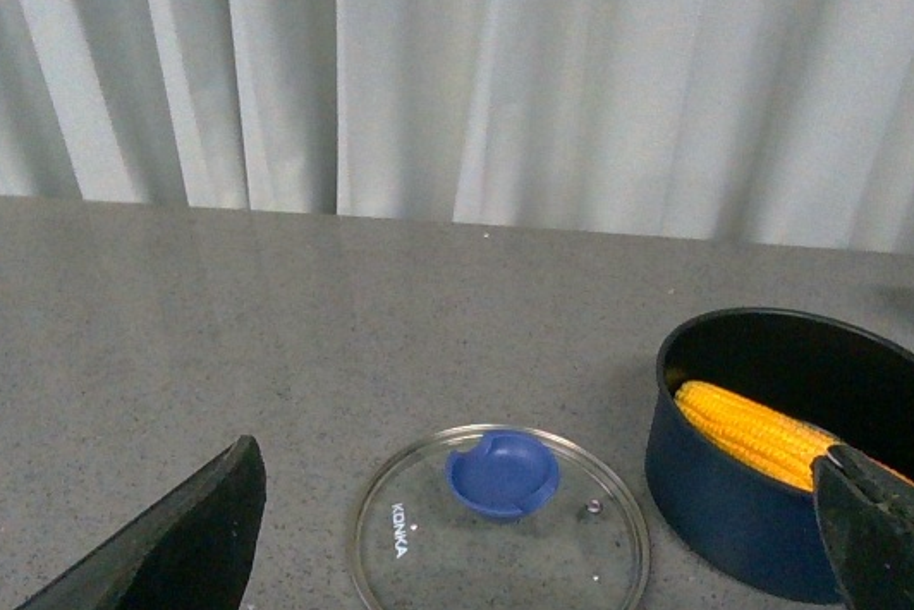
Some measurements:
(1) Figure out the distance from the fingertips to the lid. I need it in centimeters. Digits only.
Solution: 29.9
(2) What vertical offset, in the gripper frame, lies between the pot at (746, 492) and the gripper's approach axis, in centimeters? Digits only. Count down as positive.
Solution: 16.8
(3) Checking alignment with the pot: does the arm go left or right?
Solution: right
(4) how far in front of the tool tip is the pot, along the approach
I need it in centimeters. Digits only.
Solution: 16.8
